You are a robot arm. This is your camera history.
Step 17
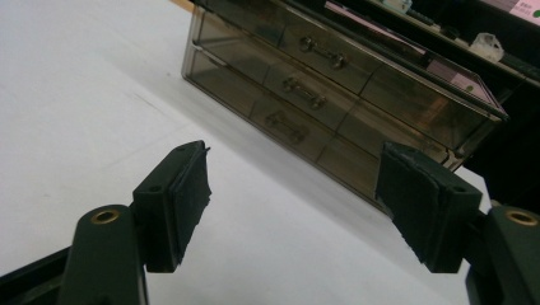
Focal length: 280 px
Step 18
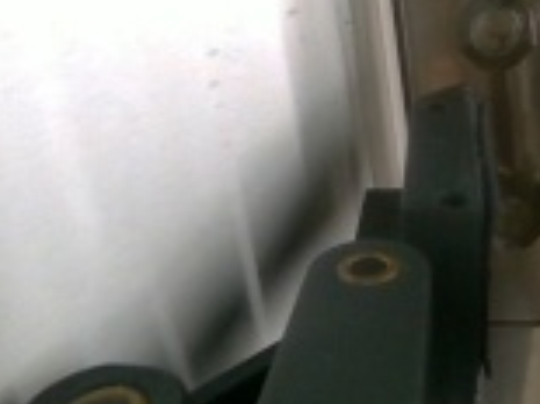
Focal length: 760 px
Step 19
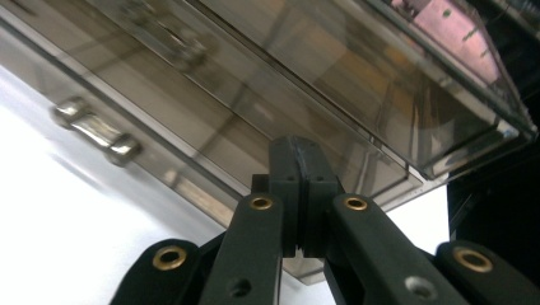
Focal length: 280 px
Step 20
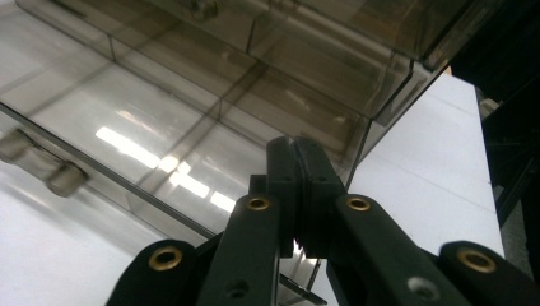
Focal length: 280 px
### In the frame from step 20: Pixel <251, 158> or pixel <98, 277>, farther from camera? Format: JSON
{"value": "pixel <251, 158>"}

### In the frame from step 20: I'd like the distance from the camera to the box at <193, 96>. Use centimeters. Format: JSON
{"value_cm": 16.7}

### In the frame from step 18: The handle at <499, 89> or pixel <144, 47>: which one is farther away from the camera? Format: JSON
{"value": "handle at <499, 89>"}

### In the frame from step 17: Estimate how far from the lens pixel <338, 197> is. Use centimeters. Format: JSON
{"value_cm": 21.8}

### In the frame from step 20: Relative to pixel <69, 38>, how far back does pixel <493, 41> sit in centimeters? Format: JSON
{"value_cm": 128.9}

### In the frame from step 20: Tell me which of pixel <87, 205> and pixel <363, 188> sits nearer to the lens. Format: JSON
{"value": "pixel <87, 205>"}

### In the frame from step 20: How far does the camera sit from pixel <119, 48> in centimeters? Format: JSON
{"value_cm": 17.4}

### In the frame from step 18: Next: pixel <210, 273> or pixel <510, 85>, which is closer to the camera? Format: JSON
{"value": "pixel <210, 273>"}

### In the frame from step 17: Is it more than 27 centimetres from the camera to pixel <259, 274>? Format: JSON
{"value": false}

